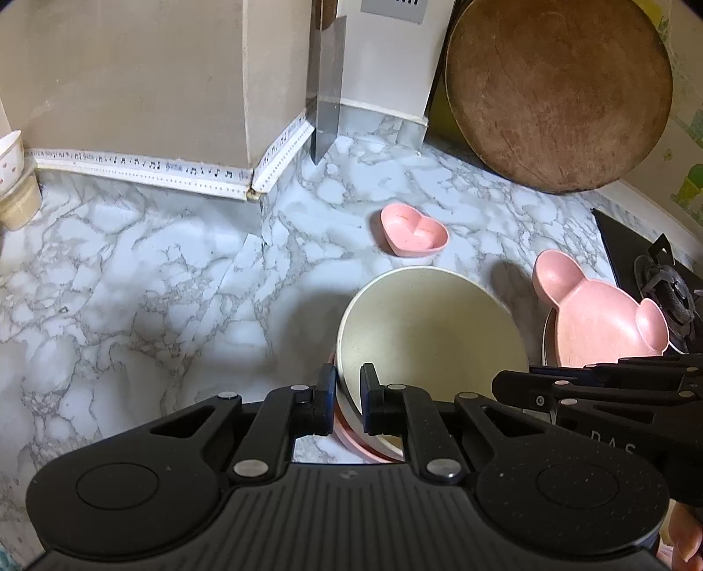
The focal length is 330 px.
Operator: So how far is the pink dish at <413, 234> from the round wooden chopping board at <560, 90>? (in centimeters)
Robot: 30.8cm
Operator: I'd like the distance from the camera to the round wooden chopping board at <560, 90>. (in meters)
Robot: 0.316m
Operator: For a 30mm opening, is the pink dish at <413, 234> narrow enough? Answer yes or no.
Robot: no
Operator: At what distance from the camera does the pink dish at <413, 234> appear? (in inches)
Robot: 14.2in
